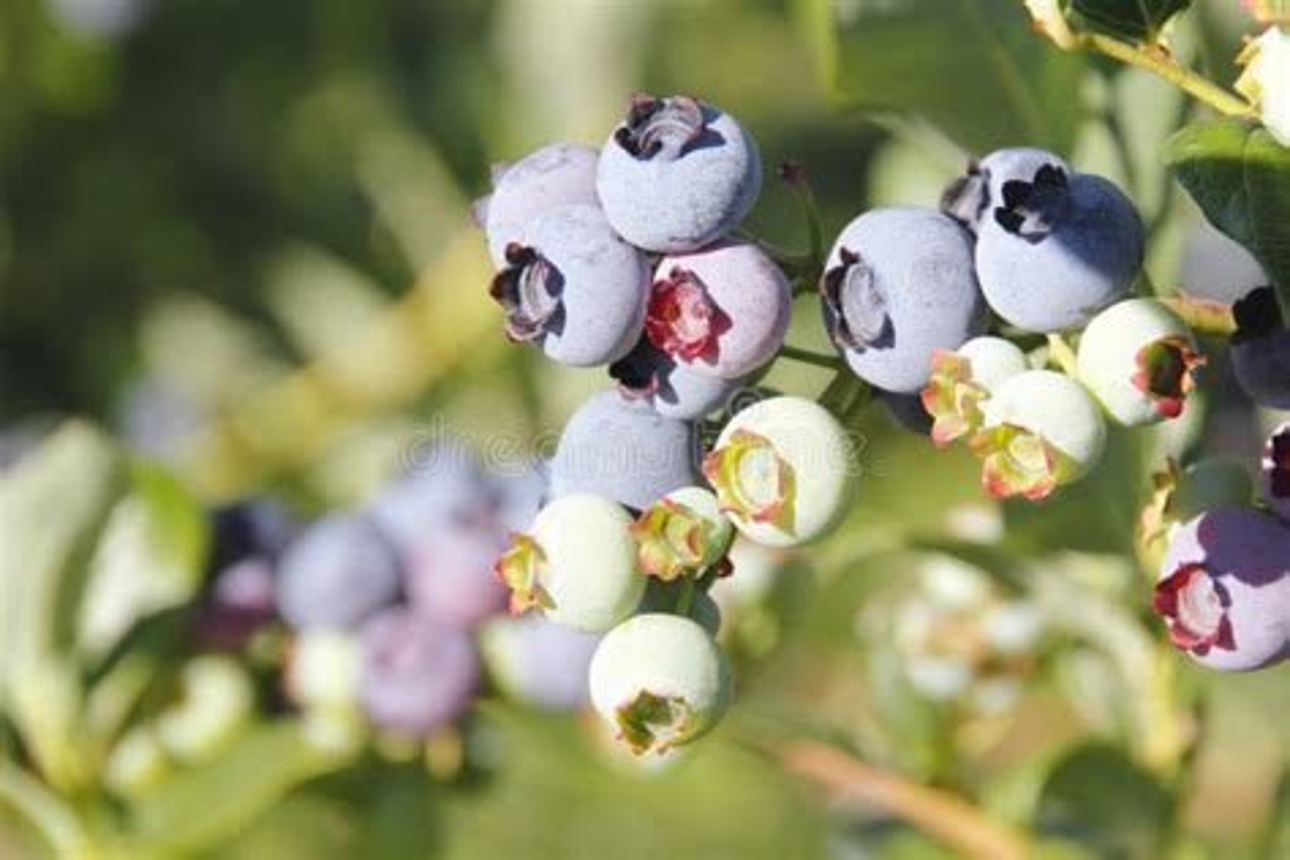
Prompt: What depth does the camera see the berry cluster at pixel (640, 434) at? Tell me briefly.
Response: Roughly 26 centimetres.

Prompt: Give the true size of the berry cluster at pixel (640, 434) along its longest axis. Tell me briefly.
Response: 5 centimetres end to end.

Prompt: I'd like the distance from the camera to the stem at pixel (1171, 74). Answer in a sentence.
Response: The stem at pixel (1171, 74) sits about 25 centimetres away.

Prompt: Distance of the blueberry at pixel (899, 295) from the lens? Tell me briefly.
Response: 25 centimetres or so.

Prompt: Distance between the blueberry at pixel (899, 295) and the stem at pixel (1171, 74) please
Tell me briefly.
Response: About 3 centimetres apart.

